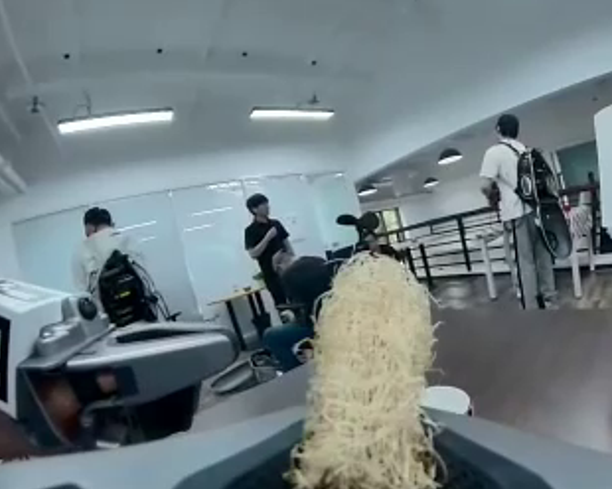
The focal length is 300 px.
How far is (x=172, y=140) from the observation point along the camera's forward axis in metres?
4.364

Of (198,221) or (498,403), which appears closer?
(498,403)

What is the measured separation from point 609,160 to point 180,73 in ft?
14.752

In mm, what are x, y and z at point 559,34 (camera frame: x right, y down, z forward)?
(2647, -2465, 2163)

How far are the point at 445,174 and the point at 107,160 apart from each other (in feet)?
17.594

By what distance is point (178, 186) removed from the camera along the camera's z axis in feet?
14.215

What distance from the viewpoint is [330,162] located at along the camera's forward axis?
5537mm

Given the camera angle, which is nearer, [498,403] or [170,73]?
[498,403]

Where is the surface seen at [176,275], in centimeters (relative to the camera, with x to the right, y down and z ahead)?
(-180.4, 40.5, 411.9)

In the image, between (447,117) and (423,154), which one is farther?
(423,154)

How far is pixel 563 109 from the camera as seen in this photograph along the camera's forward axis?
356.5 cm

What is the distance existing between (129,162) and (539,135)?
657.4 cm

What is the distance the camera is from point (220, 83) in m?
4.106

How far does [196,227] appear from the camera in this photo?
436.0 cm

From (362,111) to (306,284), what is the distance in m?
4.241

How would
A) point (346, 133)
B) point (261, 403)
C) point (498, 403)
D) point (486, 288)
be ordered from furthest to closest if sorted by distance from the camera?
point (346, 133) > point (486, 288) > point (261, 403) > point (498, 403)

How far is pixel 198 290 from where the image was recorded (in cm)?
420.1

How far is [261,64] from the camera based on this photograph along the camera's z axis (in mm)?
3981

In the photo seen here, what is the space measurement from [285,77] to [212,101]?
1170 millimetres

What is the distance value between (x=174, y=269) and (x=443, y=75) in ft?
15.130

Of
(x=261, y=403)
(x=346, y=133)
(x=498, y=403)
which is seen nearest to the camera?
(x=498, y=403)

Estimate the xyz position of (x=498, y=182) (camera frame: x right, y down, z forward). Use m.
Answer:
(1.495, -0.522, 2.007)

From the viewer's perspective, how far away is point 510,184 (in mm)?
1927
